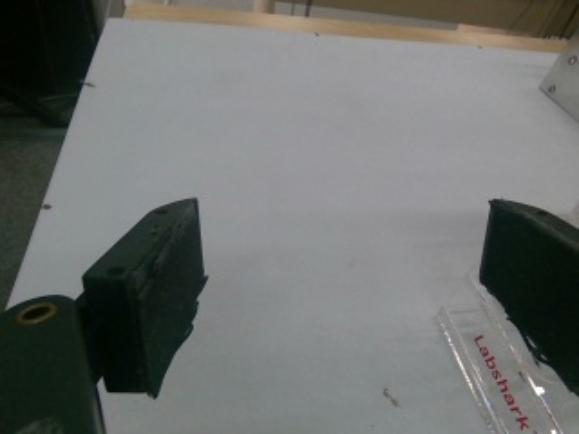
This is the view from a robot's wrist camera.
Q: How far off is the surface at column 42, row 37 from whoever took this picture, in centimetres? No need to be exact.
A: 110
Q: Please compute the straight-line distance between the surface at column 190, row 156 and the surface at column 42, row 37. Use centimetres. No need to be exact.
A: 115
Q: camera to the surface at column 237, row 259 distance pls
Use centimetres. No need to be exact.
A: 20
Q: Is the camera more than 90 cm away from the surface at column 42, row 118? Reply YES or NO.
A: YES.
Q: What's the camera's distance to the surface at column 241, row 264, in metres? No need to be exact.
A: 0.20
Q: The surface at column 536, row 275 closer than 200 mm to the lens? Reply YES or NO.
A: YES.
